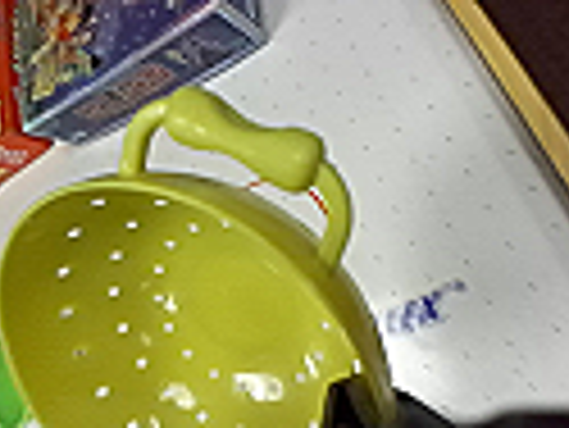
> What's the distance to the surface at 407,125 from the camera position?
The distance between the lens and the surface at 407,125 is 277 millimeters.
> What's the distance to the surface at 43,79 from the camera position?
The distance between the lens and the surface at 43,79 is 424 millimeters.
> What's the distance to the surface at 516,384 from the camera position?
The distance between the lens and the surface at 516,384 is 229 millimeters.
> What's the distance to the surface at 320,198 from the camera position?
The distance between the lens and the surface at 320,198 is 310 millimeters.
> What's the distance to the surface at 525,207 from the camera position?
The distance between the lens and the surface at 525,207 is 233 millimeters.
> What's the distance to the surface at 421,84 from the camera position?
The distance between the lens and the surface at 421,84 is 274 millimeters.
